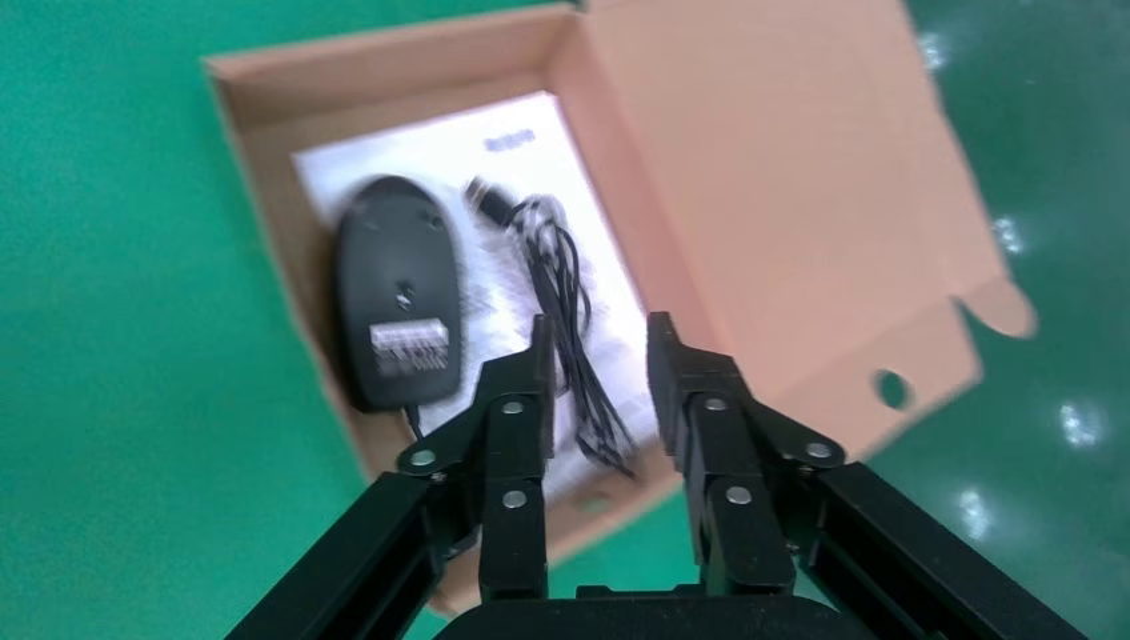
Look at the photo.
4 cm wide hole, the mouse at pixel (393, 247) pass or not No.
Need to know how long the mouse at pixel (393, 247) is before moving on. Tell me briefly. The span of the mouse at pixel (393, 247) along its longest direction is 11.4 cm.
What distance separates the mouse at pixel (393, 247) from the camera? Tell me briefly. Looking through the camera, the mouse at pixel (393, 247) is about 27.7 cm away.
